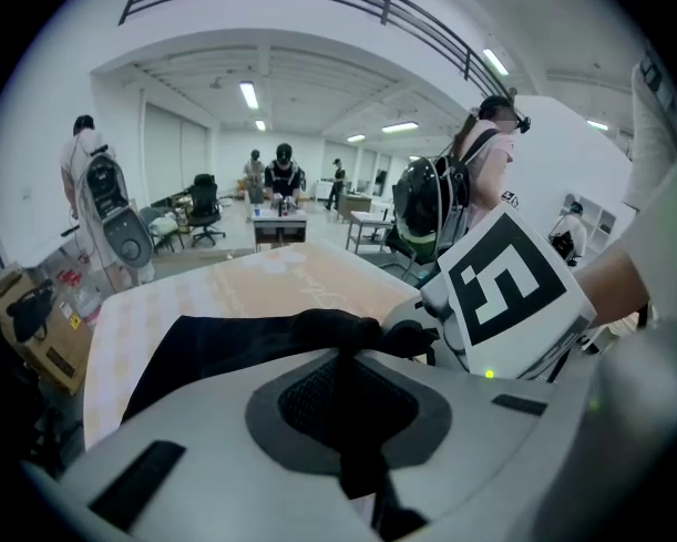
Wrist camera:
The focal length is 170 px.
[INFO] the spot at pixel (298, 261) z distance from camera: 0.5 m
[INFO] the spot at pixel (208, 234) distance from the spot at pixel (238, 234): 0.6 m
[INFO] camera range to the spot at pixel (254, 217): 1.6 m
